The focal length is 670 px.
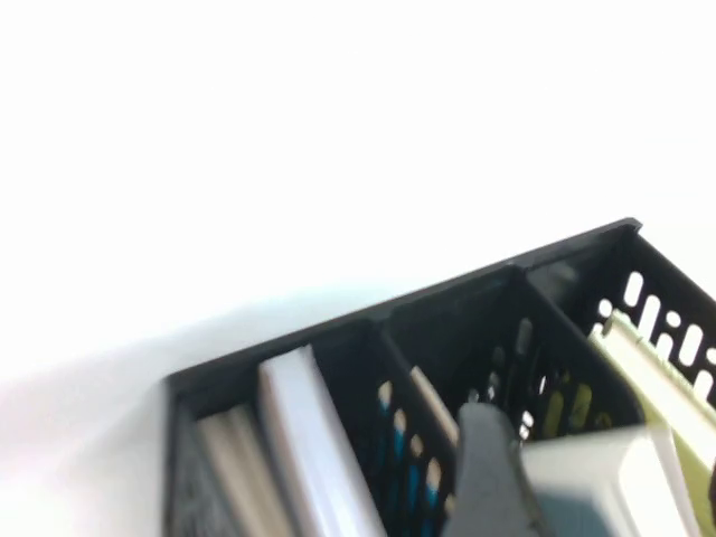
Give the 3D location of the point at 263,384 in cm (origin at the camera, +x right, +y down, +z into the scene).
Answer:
(-3.7, 4.3, 27.7)

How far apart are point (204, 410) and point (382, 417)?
0.081 metres

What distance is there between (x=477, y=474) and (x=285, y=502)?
178 millimetres

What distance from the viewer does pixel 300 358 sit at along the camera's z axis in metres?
0.283

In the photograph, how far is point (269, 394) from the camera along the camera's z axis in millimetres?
271

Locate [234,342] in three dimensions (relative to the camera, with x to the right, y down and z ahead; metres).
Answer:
(-0.051, 0.027, 0.285)

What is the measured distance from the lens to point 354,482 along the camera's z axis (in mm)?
243

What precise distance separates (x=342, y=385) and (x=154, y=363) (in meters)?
0.088

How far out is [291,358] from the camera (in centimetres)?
28.2

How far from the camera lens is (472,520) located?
0.247ft

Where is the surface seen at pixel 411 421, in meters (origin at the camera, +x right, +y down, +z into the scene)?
(0.024, 0.061, 0.289)

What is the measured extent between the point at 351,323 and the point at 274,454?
0.231 ft

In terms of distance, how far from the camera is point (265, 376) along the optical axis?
0.276m

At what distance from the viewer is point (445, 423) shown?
0.276 m

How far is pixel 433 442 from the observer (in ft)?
0.918

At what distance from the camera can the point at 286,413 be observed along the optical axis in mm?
258
